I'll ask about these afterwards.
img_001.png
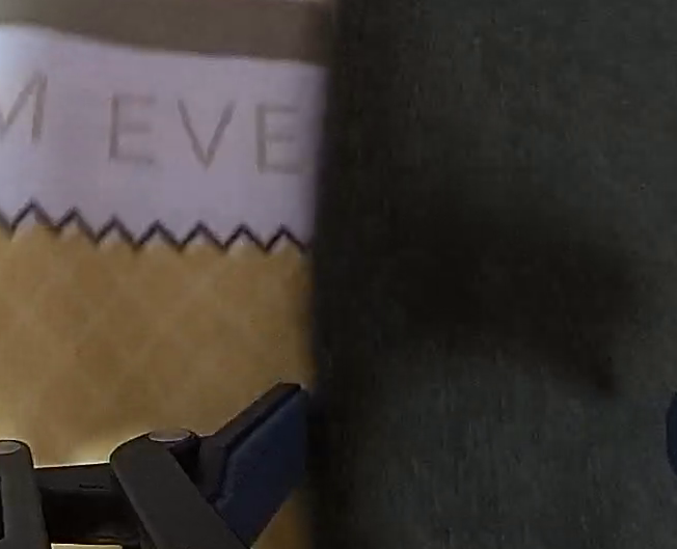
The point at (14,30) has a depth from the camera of 18.2 centimetres.
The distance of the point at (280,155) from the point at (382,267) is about 3.9 centimetres.
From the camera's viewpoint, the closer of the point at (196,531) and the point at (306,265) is the point at (196,531).
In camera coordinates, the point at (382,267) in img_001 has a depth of 19.5 centimetres.
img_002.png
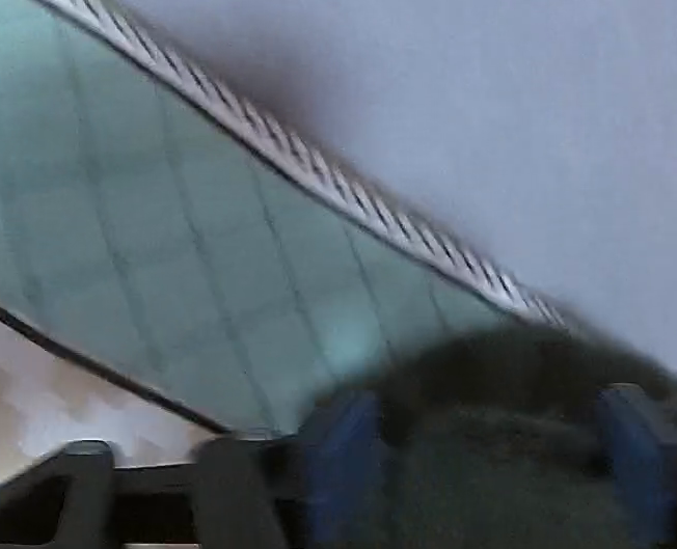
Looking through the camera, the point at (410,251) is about 31.2 centimetres away.
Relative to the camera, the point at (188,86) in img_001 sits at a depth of 19.6 centimetres.
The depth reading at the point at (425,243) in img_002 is 31.7 centimetres.
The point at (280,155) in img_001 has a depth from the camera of 19.7 centimetres.
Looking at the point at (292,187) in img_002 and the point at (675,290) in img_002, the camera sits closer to the point at (292,187) in img_002.
